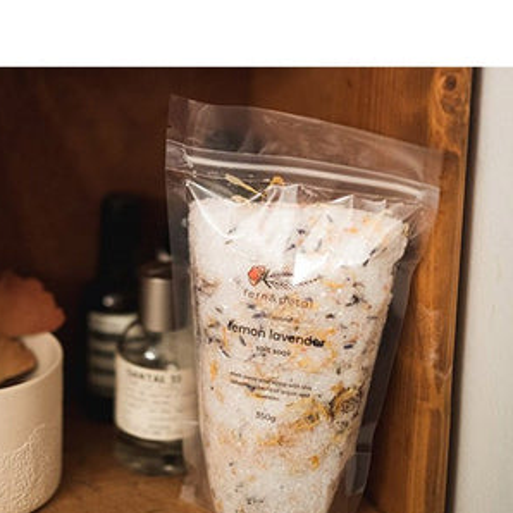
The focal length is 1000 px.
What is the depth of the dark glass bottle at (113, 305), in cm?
75.9
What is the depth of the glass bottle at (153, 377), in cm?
68.5
